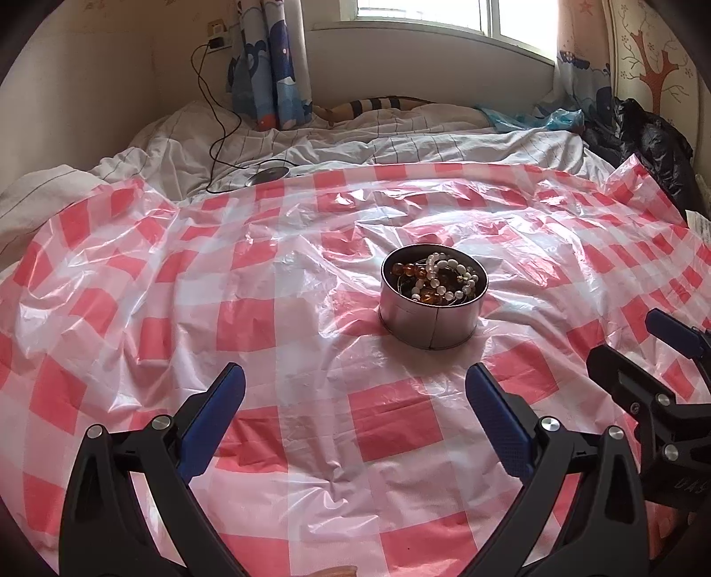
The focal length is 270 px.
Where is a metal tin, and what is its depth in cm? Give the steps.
Location: (433, 319)
Endpoints: (380, 292), (482, 301)
Apparent size = sqrt((482 - 380)**2 + (301 - 292)**2) = 102 px
True size ~ 8.4 cm
Distance from the camera = focal length * true size / apparent size = 270 * 8.4 / 102 = 22.2 cm
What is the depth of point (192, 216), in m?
0.430
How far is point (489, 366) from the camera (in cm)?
19.5
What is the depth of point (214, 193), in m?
0.528
